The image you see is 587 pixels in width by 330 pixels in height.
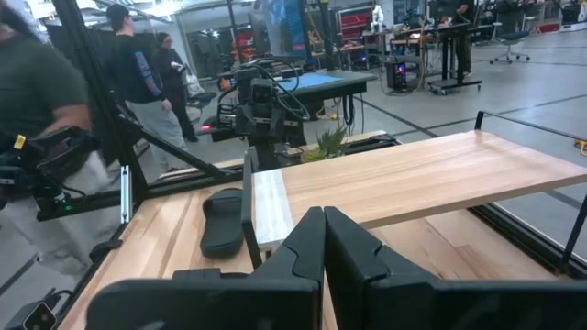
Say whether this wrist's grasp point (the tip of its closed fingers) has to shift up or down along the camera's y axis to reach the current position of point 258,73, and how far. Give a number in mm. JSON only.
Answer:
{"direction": "up", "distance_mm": 232}

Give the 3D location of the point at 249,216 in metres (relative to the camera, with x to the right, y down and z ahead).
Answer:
(-0.048, 0.054, 0.318)

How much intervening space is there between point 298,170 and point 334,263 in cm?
39.5

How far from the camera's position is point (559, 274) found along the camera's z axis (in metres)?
0.393

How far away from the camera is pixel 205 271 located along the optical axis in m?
0.443

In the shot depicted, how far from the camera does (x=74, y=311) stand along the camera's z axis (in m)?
0.476

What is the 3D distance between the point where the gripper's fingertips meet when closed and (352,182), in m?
0.311

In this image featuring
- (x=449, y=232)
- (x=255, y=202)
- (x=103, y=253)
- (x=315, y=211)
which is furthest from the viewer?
(x=103, y=253)

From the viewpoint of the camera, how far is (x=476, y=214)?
53.6 centimetres

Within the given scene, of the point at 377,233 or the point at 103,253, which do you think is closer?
the point at 377,233

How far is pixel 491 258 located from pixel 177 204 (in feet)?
2.236

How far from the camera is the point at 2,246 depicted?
243.5 cm

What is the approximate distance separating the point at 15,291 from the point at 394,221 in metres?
2.525

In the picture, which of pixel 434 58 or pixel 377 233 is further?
pixel 434 58

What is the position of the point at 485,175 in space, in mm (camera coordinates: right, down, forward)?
(241, 11, 372)

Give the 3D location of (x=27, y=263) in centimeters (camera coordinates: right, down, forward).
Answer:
(-192.3, 70.0, 212.6)

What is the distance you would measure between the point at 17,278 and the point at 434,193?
2690mm

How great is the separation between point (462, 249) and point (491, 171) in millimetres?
152

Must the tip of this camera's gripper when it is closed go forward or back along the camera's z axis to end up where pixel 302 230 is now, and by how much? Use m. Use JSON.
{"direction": "back", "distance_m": 0.026}

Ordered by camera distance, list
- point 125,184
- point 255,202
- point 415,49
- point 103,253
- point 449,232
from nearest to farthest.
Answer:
point 255,202 → point 449,232 → point 103,253 → point 125,184 → point 415,49

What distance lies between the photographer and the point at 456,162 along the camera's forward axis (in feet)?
1.368

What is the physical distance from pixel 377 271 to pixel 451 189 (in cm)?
34.1

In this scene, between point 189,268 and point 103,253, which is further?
point 103,253

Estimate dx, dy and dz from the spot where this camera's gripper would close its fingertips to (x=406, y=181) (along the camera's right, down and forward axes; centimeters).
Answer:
(13.7, 0.2, 28.0)

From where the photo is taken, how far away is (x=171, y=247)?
0.596m

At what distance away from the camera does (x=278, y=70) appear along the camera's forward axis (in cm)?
160.8

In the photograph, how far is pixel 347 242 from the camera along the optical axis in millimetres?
76
